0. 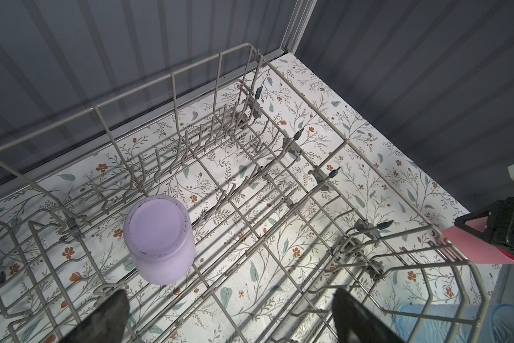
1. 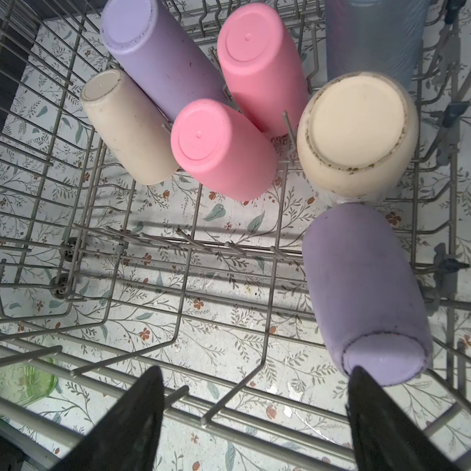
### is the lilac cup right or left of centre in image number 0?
left

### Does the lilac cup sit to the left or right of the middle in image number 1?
right

